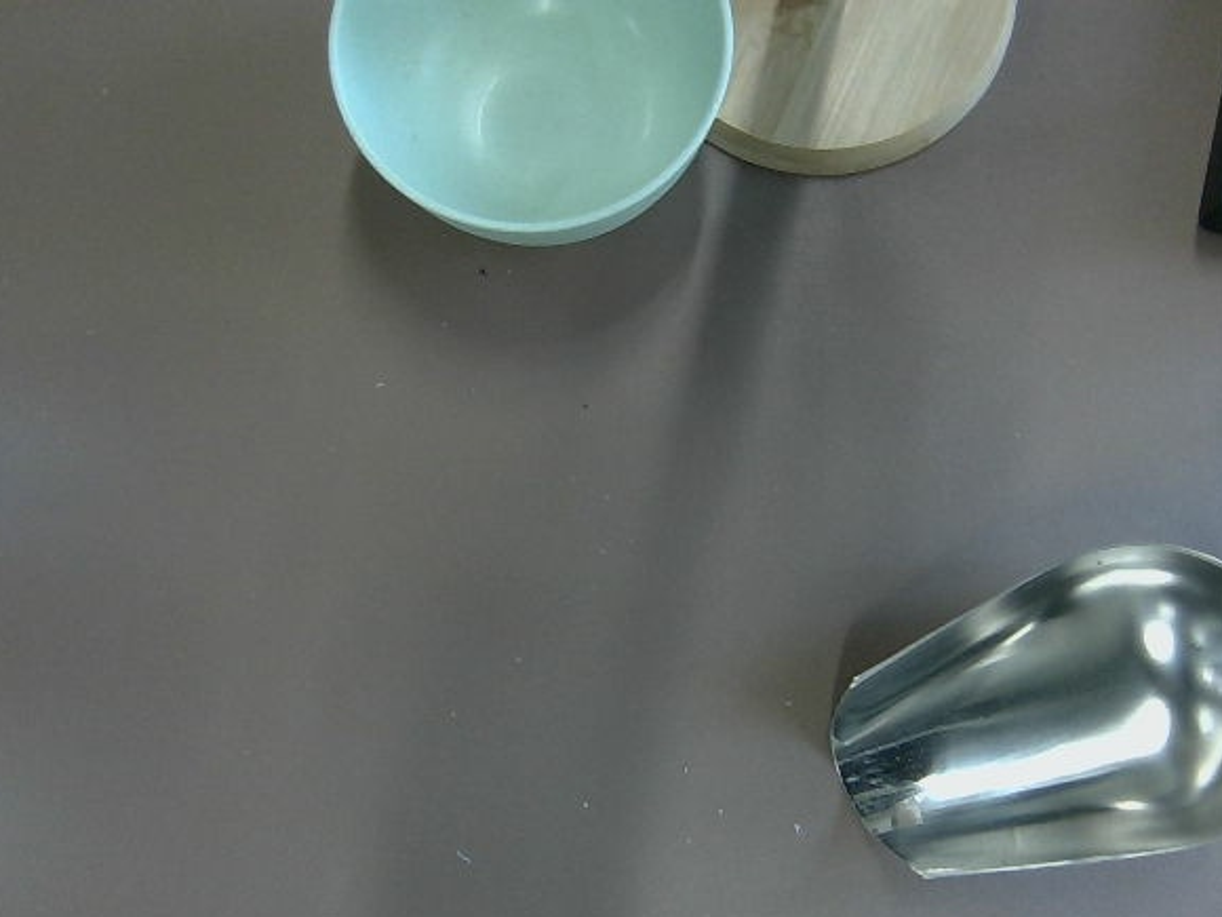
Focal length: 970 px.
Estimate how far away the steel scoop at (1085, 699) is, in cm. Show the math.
True span ≈ 10.0 cm
Edges: (1068, 564), (1105, 859)
Apparent span = √((1105 − 1068)² + (859 − 564)²) = 297 px
Depth = focal length × true span / apparent span = 970 × 10.0 / 297 = 32.7 cm
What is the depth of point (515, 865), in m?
0.347
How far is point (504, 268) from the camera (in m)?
0.374
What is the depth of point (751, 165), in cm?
37.7
